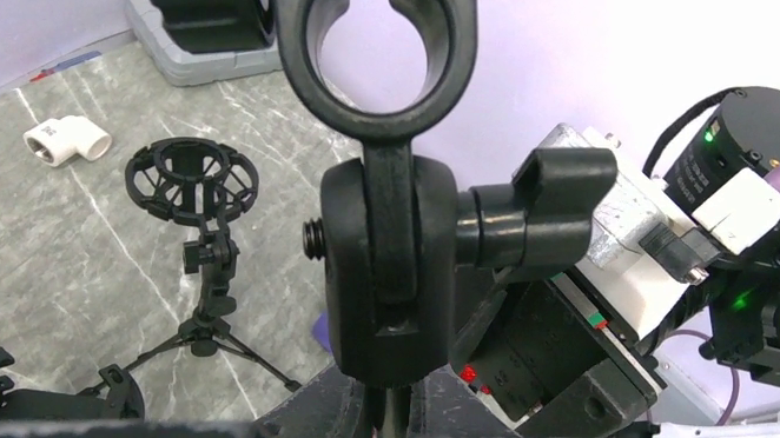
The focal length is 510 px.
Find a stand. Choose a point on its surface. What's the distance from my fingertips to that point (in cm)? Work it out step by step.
Where the fingertips would meet: at (400, 336), depth ≈ 14.9 cm
Stand: at (192, 199), depth ≈ 37.2 cm
Ahead = object depth − fingertip depth = 37.2 − 14.9 = 22.3 cm
Right of the fingertips ≈ -16.2 cm
Down from the fingertips ≈ -7.4 cm
Total distance = √(ahead² + right² + down²) = √(22.3² + (-16.2)² + (-7.4)²) = 28.5 cm
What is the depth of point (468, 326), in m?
0.21
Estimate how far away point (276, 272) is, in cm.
57.0
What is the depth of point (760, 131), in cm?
18.4
